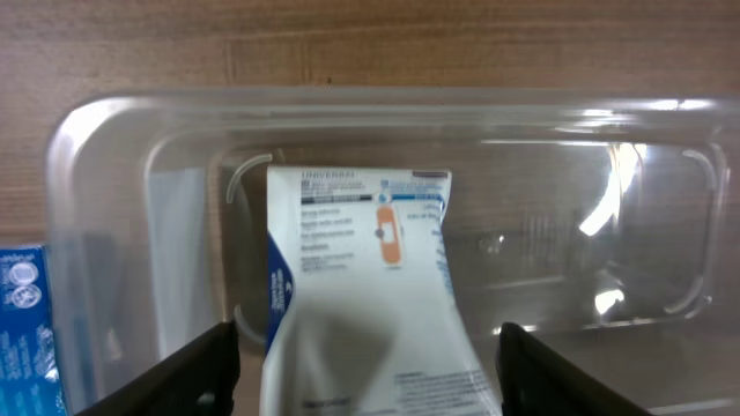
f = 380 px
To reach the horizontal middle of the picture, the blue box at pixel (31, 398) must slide right.
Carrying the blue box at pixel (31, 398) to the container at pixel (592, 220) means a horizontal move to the right in the frame.
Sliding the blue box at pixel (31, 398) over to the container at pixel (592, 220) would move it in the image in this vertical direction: up.
